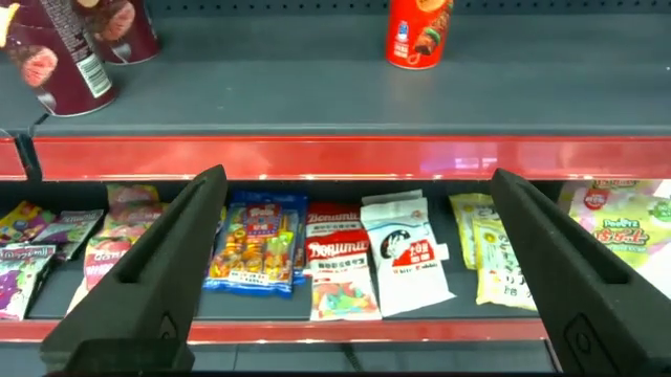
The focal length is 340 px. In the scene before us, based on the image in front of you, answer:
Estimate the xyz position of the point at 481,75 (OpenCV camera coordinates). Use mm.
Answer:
(160, -132, 379)

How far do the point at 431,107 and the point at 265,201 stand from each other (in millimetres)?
486

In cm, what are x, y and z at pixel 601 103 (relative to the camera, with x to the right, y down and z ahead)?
(26.1, -9.1, 33.8)

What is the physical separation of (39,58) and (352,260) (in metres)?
0.511

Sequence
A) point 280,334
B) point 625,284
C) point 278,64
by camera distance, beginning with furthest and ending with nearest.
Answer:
point 280,334 > point 278,64 > point 625,284

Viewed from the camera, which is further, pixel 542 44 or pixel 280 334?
pixel 280 334

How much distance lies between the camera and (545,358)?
3.045ft

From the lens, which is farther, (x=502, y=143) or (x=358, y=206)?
(x=358, y=206)

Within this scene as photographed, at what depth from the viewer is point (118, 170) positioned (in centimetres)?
31.5

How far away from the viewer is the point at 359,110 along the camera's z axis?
1.089ft

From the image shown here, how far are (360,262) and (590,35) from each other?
48.7cm

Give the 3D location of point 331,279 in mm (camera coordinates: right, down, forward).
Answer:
(-10, 155, 633)

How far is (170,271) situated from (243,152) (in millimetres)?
235

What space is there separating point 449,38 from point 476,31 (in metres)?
0.047

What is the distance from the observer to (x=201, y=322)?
605 mm

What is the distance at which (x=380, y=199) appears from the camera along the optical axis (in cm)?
75.6

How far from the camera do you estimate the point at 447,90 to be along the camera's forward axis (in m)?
0.357

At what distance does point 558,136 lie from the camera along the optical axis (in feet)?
1.000

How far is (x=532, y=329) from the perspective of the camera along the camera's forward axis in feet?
2.052

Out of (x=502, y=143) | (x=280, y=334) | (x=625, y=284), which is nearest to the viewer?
(x=625, y=284)

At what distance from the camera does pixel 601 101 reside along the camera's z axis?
34.1 centimetres

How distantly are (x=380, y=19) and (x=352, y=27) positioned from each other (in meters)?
0.051

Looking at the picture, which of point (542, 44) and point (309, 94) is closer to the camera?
point (309, 94)
